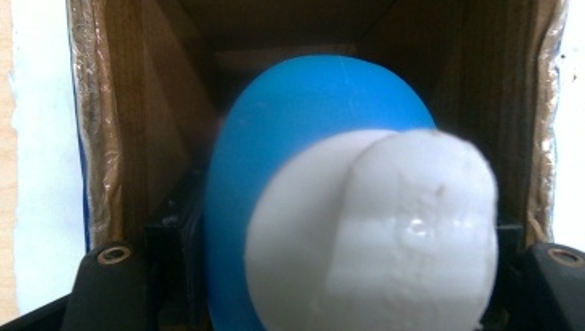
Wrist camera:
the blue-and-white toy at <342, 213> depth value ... 5.8 centimeters
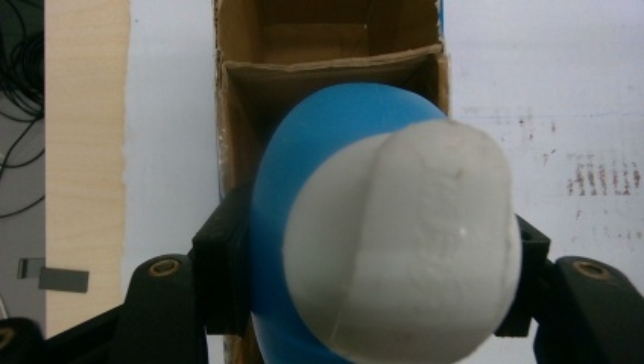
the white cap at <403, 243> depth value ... 5.6 centimeters
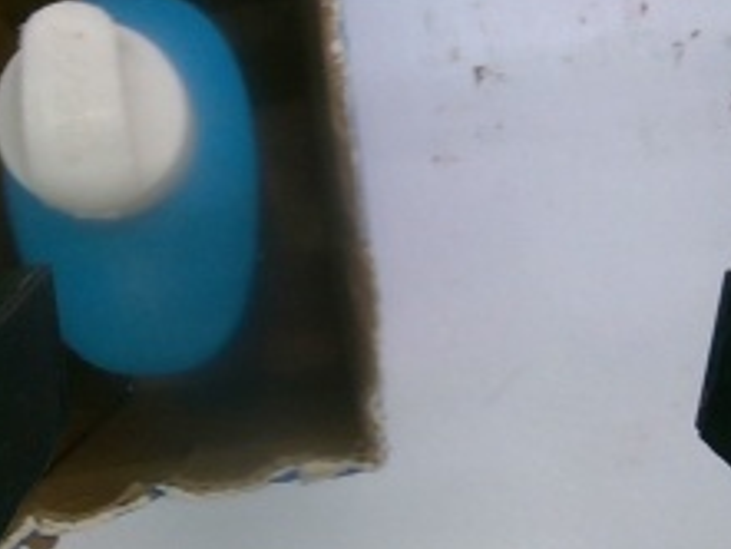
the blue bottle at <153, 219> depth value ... 13.6 centimeters
